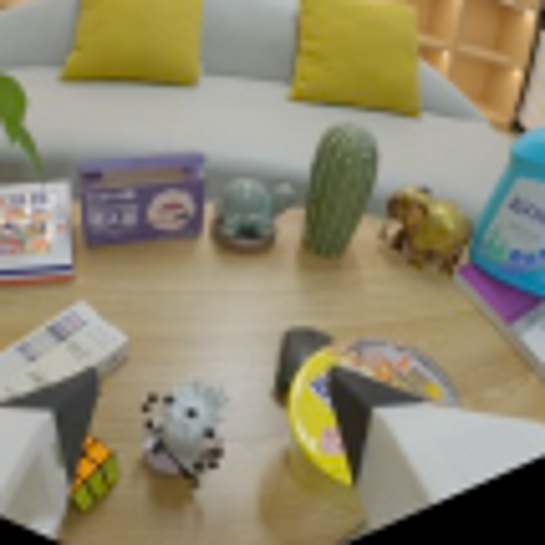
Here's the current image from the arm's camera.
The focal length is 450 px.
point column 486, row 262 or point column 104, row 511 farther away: point column 486, row 262
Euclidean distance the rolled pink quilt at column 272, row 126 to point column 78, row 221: not found
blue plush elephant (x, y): not in frame
